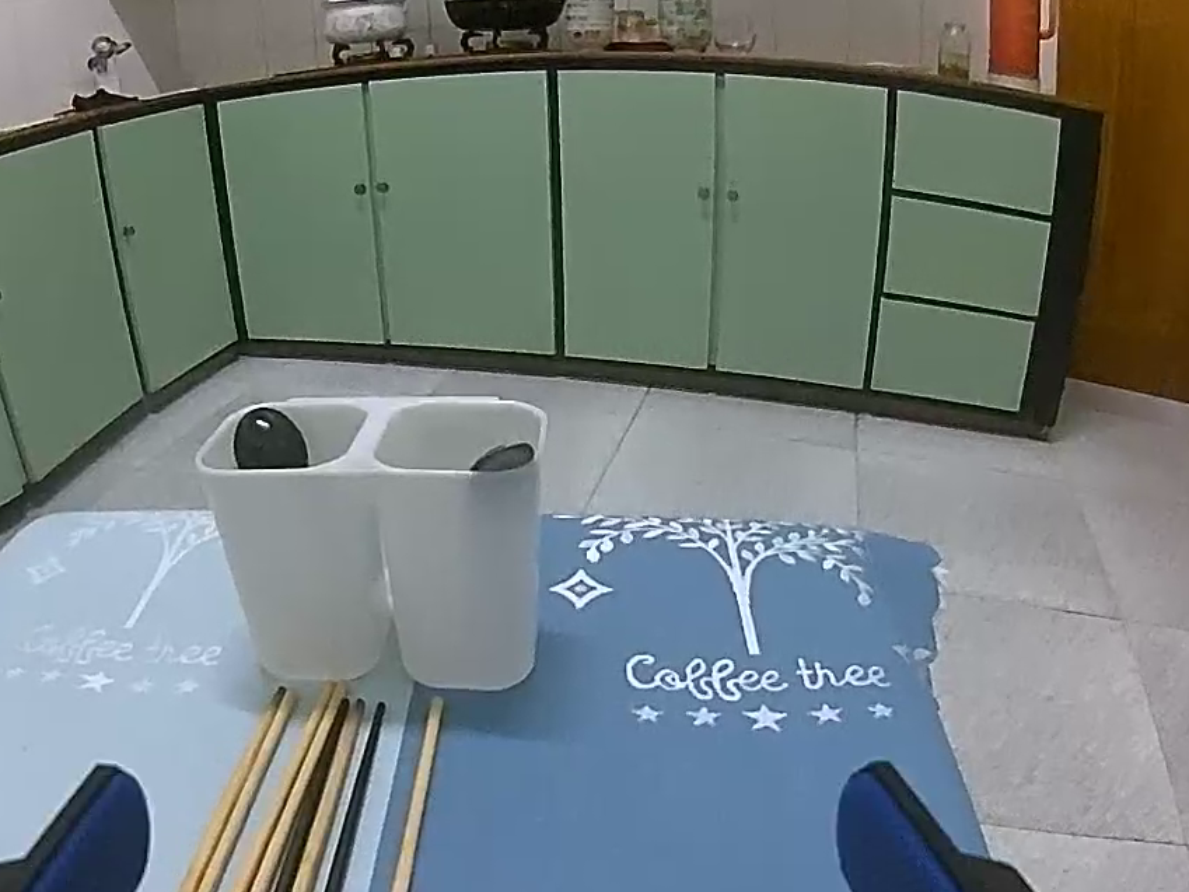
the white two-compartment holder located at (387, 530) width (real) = 14.2 cm
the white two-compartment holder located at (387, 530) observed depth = 36.5 cm
